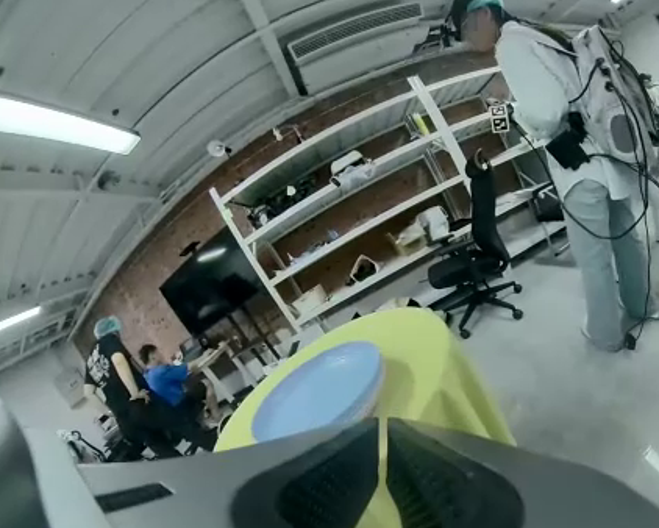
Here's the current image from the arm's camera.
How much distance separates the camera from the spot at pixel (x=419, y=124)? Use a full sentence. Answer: Along the camera's viewing axis, the spot at pixel (x=419, y=124) is 1.83 m out.
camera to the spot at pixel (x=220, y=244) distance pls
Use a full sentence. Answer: The spot at pixel (x=220, y=244) sits 2.28 m from the camera.
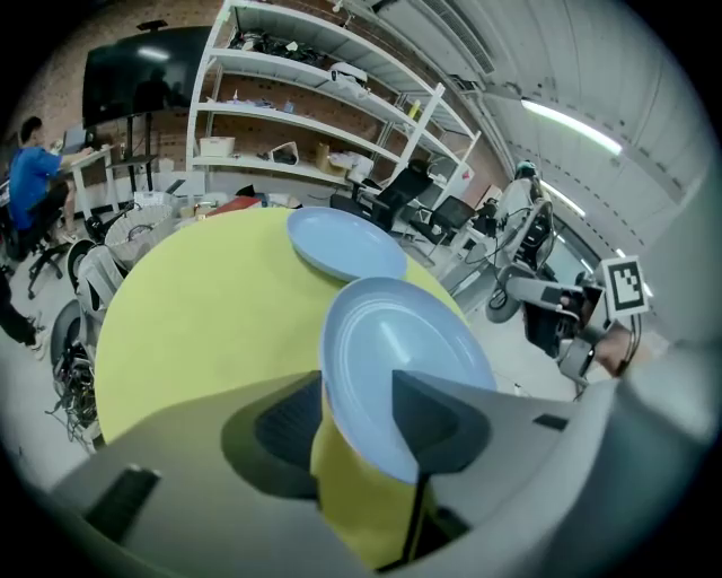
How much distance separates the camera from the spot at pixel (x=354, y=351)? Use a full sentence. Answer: Along the camera's viewing axis, the spot at pixel (x=354, y=351) is 0.17 m out.
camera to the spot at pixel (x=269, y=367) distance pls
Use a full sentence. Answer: The spot at pixel (x=269, y=367) sits 0.14 m from the camera.
